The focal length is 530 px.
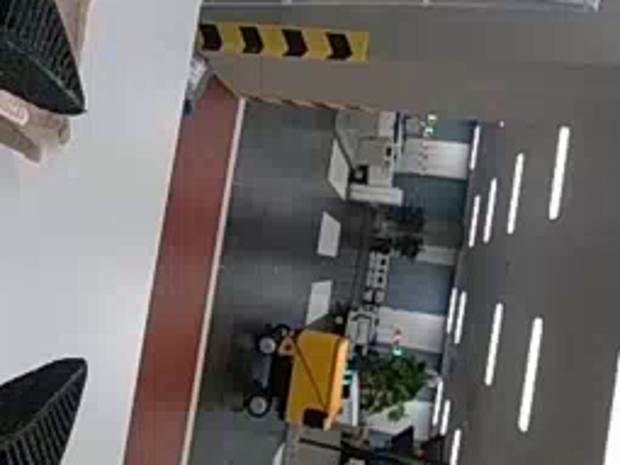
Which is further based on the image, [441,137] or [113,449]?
[441,137]

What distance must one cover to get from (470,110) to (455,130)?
36.460 feet

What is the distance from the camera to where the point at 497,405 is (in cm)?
774.8

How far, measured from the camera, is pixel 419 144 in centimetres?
1338.3

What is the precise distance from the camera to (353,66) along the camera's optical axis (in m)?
2.299

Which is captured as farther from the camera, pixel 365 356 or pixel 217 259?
pixel 365 356

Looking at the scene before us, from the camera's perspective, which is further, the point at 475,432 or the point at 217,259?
the point at 475,432

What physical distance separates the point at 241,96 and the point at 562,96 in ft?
5.373

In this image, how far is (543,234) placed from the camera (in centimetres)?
667.0

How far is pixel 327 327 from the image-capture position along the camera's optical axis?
344.73 inches

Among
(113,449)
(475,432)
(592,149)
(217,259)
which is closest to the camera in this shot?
(113,449)

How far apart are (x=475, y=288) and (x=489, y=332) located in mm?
2257

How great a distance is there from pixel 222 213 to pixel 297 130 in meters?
1.879

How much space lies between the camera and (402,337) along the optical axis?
14379 millimetres

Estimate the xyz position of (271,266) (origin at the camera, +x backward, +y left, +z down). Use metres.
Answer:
(-4.531, 0.337, 0.292)

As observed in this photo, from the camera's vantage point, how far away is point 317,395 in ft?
13.833

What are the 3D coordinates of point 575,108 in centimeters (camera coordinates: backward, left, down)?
(-240.5, -118.8, -55.7)

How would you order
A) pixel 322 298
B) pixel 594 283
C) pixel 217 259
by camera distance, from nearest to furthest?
1. pixel 217 259
2. pixel 594 283
3. pixel 322 298

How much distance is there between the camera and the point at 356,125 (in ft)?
23.481

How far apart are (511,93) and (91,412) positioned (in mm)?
2315

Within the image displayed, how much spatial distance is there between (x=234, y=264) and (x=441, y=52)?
6.613 ft

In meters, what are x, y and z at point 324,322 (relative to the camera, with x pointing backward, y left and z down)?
(-8.482, -0.227, 1.441)

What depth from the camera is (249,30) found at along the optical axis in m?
2.227
